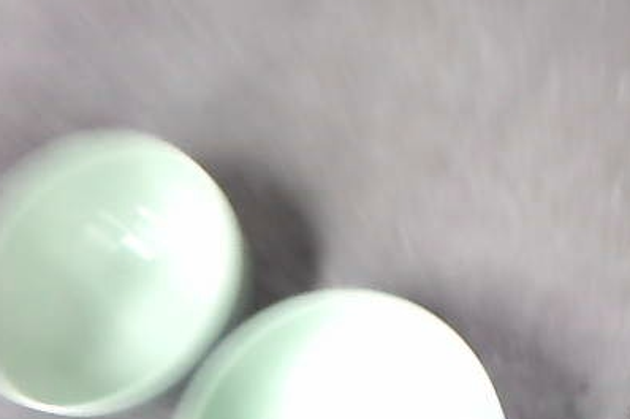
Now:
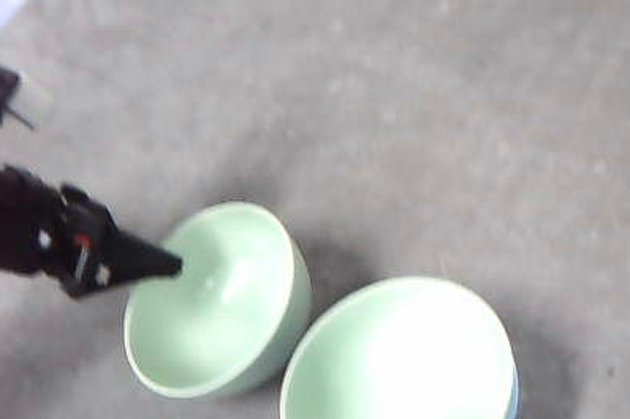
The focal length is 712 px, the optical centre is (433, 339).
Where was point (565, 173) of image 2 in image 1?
[576, 96]
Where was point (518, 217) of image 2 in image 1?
[508, 164]
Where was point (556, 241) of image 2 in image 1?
[561, 204]
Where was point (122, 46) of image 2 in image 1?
out of view
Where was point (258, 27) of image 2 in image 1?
out of view
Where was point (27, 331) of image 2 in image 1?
out of view
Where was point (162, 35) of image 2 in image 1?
out of view
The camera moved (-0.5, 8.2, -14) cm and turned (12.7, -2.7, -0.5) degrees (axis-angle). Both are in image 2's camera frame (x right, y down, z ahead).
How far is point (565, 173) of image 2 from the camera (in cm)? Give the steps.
Match in image 1: (576, 96)
Lens distortion: small
Without the rotation = (576, 96) rotated by (-12.7, 2.7, 0.5) degrees = (605, 262)
Shift in y = 262 − 173 = 89 px
Pixels from centre = 262 − 339 = -77 px
Depth = (focal length × move down − pixels from centre × move ahead) ÷ shift = (712 × 8.2 − (-77) × (-14)) ÷ 89 = (5838.4 − 1078) ÷ 89 = 4760.4 ÷ 89 = 53.5 cm
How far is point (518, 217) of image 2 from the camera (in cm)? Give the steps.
Match in image 1: (508, 164)
Lens distortion: small
Without the rotation = (508, 164) rotated by (-12.7, 2.7, 0.5) degrees = (540, 325)
Shift in y = 325 − 217 = 108 px
Pixels from centre = 325 − 339 = -14 px
Depth = (focal length × move down − pixels from centre × move ahead) ÷ shift = (712 × 8.2 − (-14) × (-14)) ÷ 108 = (5838.4 − 196) ÷ 108 = 5642.4 ÷ 108 = 52.2 cm
